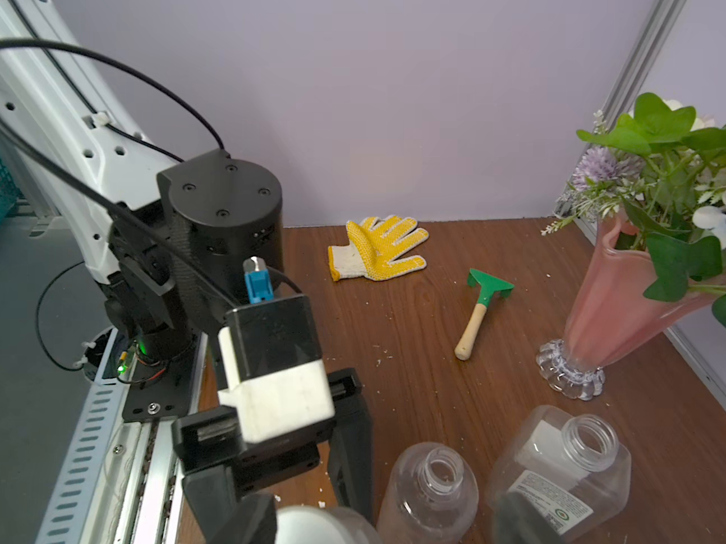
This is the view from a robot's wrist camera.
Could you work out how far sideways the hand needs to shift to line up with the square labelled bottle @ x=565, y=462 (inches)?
Probably 6.4 inches right.
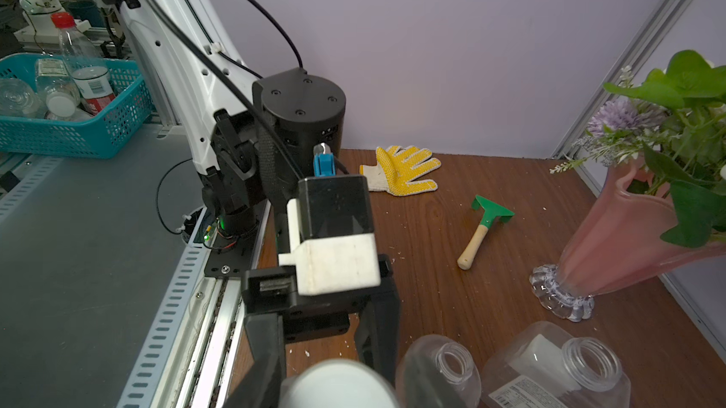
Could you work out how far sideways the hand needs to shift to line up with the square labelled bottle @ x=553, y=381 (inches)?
Probably 8.3 inches right.
